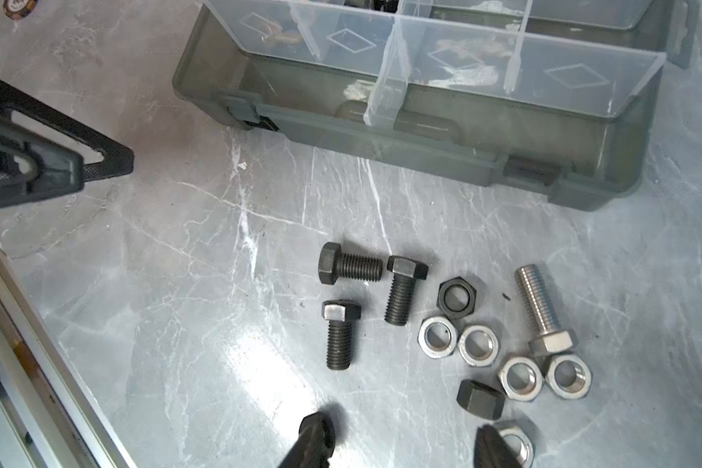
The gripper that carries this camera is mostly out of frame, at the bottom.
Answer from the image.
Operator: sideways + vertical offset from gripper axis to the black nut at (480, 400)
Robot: right by 4.8 centimetres; down by 6.7 centimetres
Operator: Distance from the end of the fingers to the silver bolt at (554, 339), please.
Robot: 12.7 centimetres
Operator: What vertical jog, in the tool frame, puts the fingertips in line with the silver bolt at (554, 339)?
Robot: down by 3.8 centimetres
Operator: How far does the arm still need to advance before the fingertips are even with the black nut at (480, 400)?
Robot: 7.0 centimetres
